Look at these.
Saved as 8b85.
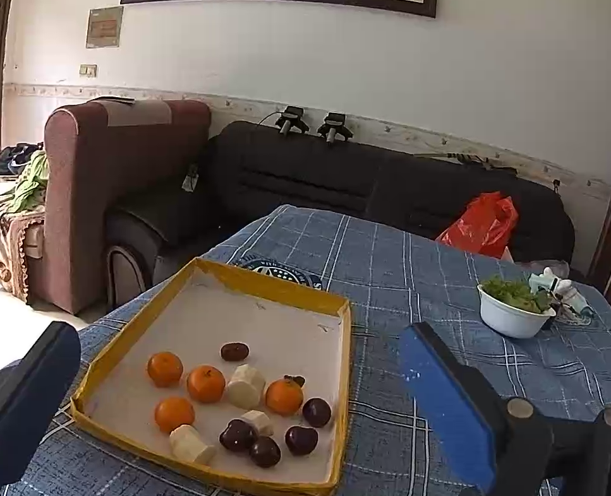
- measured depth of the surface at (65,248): 134.6 centimetres.
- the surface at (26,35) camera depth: 216.1 centimetres.
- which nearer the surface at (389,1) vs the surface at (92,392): The surface at (92,392).
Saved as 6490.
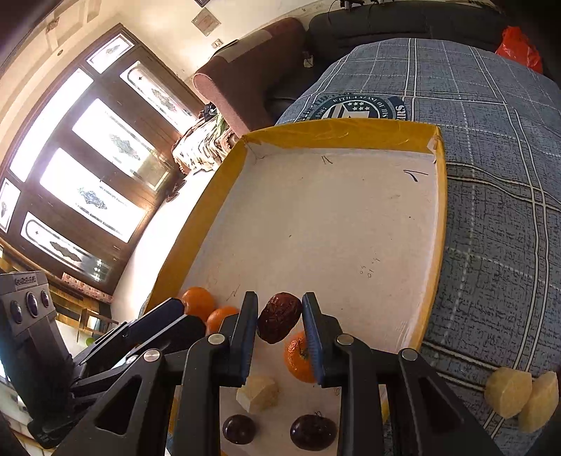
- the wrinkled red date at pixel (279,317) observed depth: 11.0 centimetres.
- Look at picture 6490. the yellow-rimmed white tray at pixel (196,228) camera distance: 23.4 centimetres.
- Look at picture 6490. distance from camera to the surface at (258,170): 25.8 centimetres.
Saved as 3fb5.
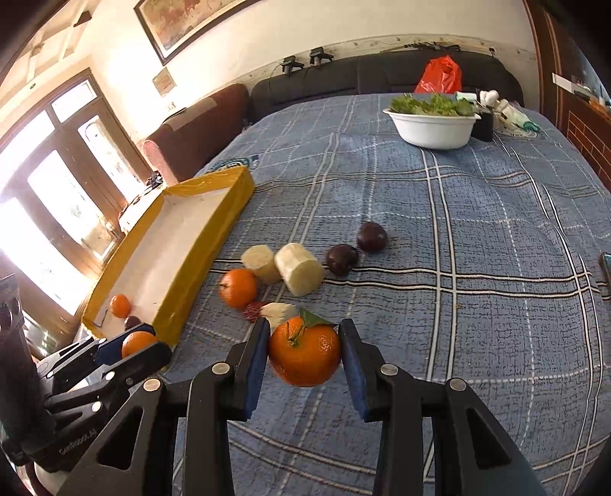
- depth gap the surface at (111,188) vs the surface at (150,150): 113.3 centimetres.
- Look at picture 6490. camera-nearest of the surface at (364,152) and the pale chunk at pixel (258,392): The pale chunk at pixel (258,392).
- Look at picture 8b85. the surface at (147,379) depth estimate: 35.5 centimetres.
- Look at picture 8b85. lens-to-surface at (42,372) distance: 7.4 centimetres.
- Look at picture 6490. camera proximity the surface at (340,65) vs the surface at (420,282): The surface at (420,282).
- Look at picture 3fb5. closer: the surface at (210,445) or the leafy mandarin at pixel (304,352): The surface at (210,445).
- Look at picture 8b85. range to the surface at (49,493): 19.8 centimetres.
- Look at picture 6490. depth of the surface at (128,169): 224.0 centimetres.
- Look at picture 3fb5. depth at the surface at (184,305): 23.0 centimetres.
